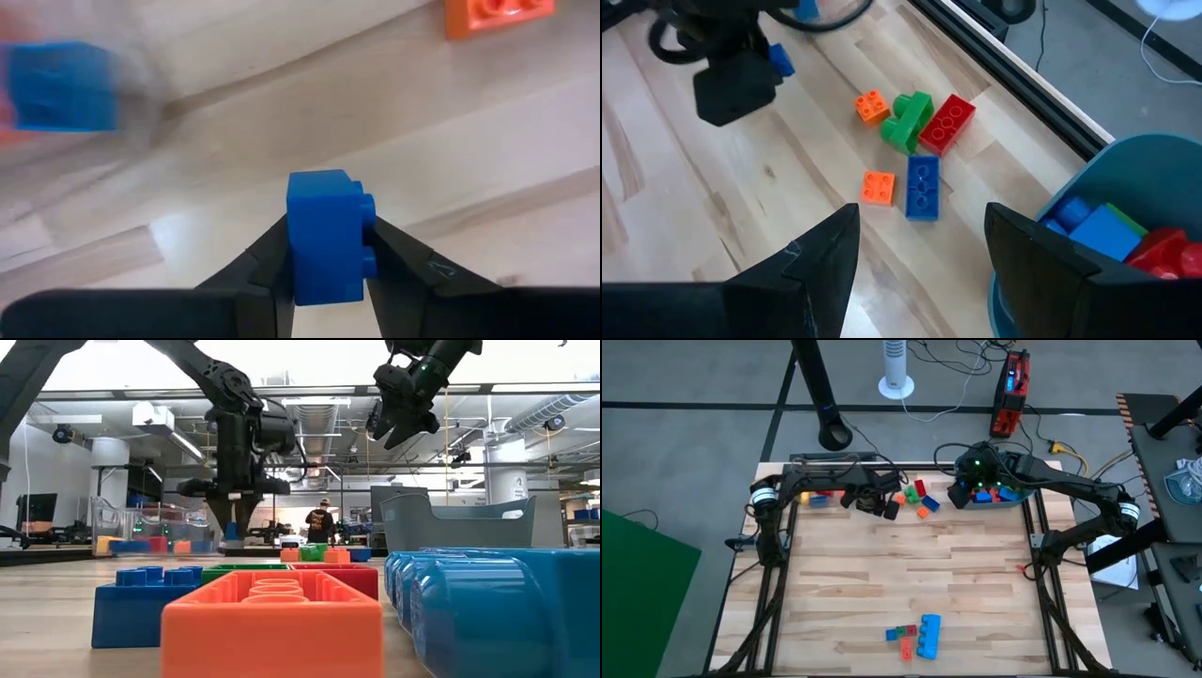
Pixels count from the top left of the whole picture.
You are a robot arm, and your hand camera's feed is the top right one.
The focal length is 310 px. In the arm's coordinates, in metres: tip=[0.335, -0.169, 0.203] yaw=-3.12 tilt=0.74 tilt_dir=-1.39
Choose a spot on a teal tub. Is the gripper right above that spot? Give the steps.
Teal tub: at (1109, 178)
Where the gripper would land: (941, 261)
Offset right in the image ~ 0.138 m
Offset up in the image ~ 0.057 m
Image right, in the arm's axes = (cos(yaw), sin(yaw)) = (cos(-3.12), sin(-3.12)) = (-1.000, -0.022)
Image up, in the arm's axes = (-sin(yaw), cos(yaw)) = (0.022, -1.000)
Move = offset right * image right + offset up * image up = 0.138 * (-1.000, -0.022) + 0.057 * (0.022, -1.000) = (-0.137, -0.060) m
New position = tip + move = (0.335, -0.169) + (-0.137, -0.060) = (0.198, -0.229) m
Length of the move = sqrt((-0.137)**2 + (-0.060)**2) = 0.150 m
Lined up (within 0.02 m)? 0.150 >= 0.02, so no
